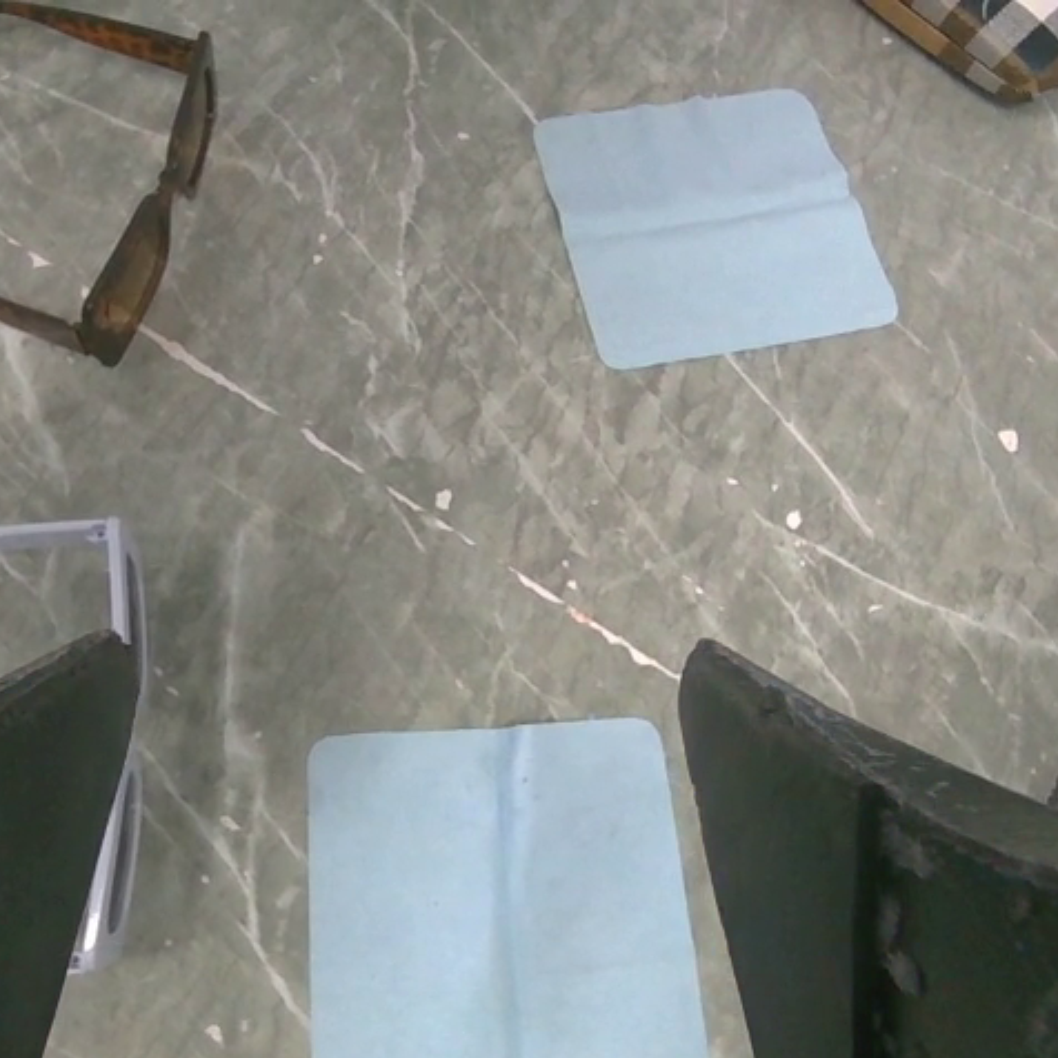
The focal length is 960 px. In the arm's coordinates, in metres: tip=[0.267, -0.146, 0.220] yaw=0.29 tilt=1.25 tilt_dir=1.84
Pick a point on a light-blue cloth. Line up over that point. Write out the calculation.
Light-blue cloth: at (723, 256)
Going straight down, the gripper lands at: (385, 791)
Offset right in the image ≈ 0.142 m
Offset up in the image ≈ 0.233 m
Image right, in the arm's axes = (cos(yaw), sin(yaw)) = (cos(0.29), sin(0.29)) = (0.958, 0.286)
Image up, in the arm's axes = (-sin(yaw), cos(yaw)) = (-0.286, 0.958)
Move = offset right × image right + offset up × image up = 0.142 × (0.958, 0.286) + 0.233 × (-0.286, 0.958) = (0.069, 0.264) m
New position = tip + move = (0.267, -0.146) + (0.069, 0.264) = (0.336, 0.118) m
Distance to move = √(0.069² + 0.264²) = 0.273 m
Already lined up (within 0.02 m)? 0.273 ≥ 0.02, so no
